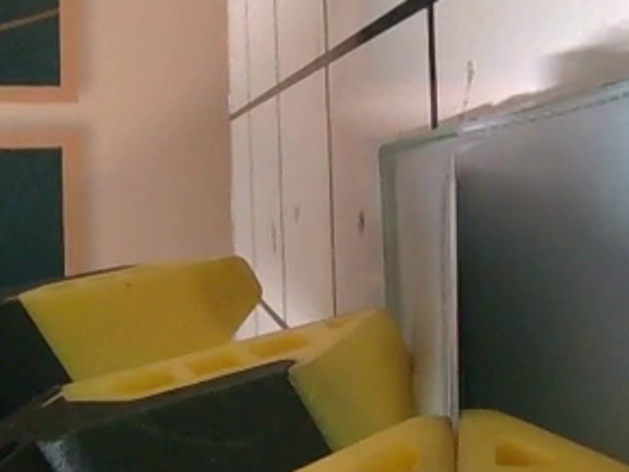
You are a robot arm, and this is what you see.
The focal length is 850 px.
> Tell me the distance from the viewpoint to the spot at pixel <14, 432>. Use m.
0.137 m
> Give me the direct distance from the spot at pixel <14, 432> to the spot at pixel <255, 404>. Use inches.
1.4 in
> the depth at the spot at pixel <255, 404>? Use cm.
13.6 cm
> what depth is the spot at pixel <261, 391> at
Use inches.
5.4 in
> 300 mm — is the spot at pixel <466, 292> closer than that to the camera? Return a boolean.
true
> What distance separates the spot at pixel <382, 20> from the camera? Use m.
0.198 m
